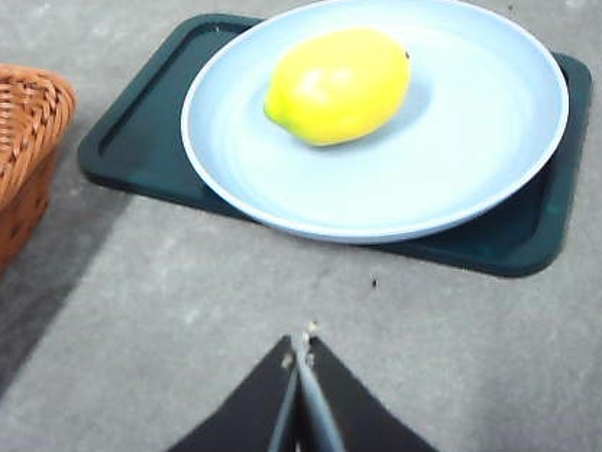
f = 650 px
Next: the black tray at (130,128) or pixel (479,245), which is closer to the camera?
pixel (479,245)

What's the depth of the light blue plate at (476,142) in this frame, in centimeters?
33.7 cm

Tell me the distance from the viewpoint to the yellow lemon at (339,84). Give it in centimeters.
31.0 cm

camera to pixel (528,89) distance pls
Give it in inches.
13.6 in

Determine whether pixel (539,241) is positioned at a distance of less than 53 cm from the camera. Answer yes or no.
yes

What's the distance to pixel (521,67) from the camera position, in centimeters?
35.4 cm

